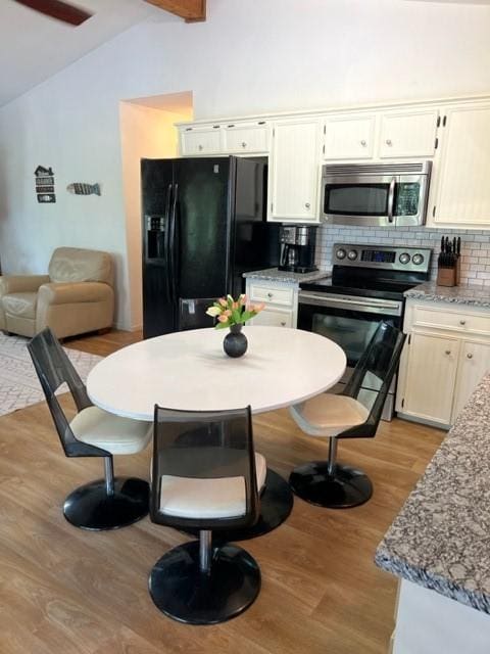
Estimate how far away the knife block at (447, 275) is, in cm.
330.9
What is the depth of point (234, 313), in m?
2.221
